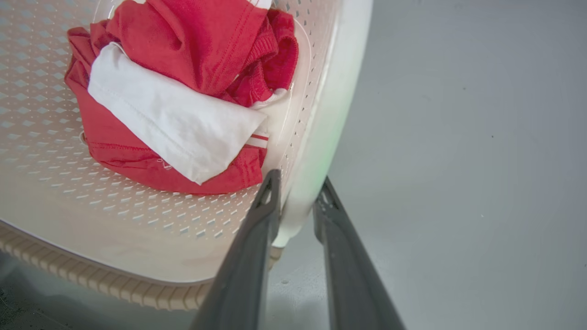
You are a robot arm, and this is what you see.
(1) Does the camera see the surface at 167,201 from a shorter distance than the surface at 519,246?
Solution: yes
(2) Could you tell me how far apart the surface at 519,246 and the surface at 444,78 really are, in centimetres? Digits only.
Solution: 22.3
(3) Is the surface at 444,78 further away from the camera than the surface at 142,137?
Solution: yes
